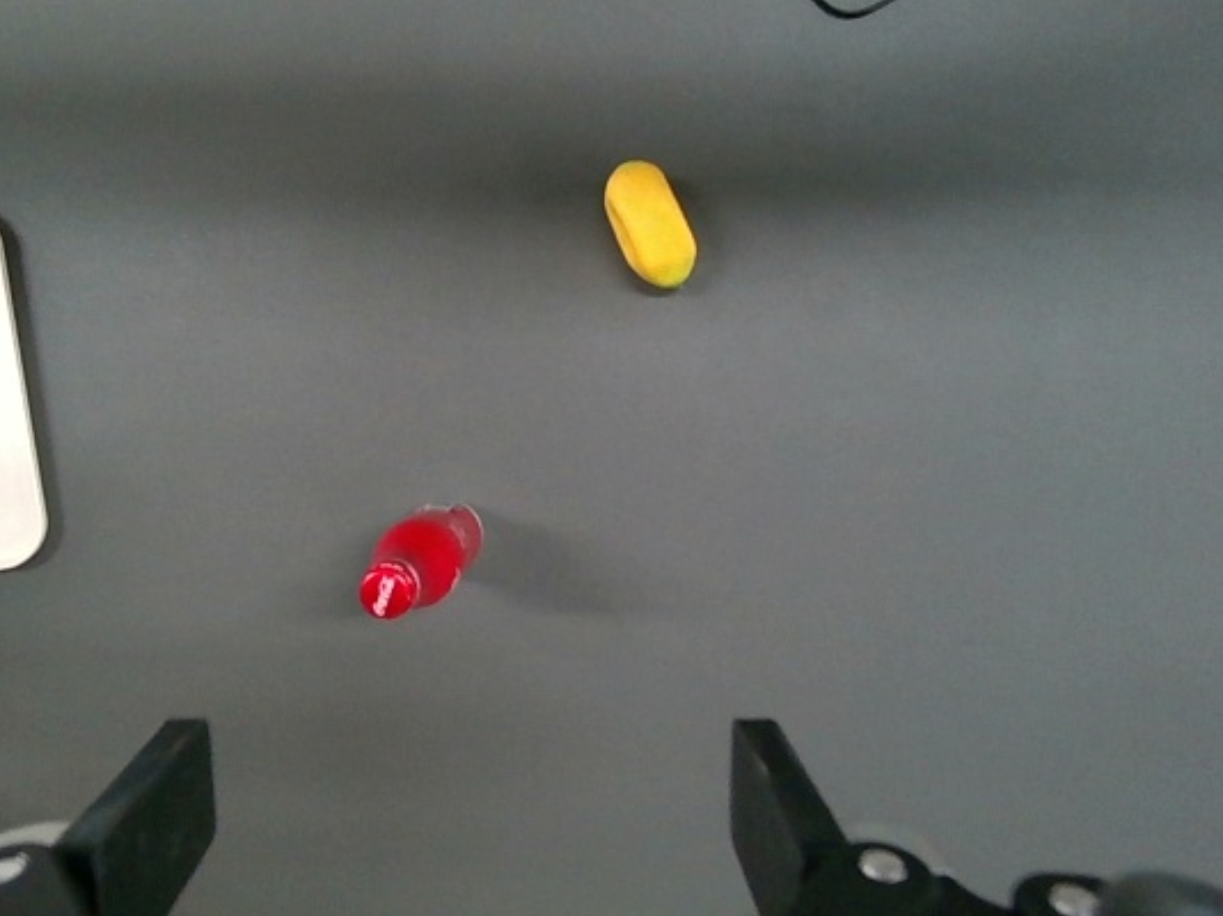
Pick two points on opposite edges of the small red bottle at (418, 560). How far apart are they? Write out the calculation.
Physical size: about 5.2 cm
Endpoints: (388, 530), (449, 591)
Size in the image = sqrt((449 - 388)^2 + (591 - 530)^2) = 86 px
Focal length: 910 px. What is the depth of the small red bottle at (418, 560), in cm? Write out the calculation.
Depth = focal length * physical size / size in the image = 910 * 5.2 / 86 = 55.0 cm
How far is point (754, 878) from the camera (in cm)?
12.9
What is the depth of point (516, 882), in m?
0.665
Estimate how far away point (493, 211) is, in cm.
63.5
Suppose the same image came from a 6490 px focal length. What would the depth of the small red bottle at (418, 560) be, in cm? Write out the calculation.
Depth = focal length * physical size / size in the image = 6490 * 5.2 / 86 = 392.4 cm
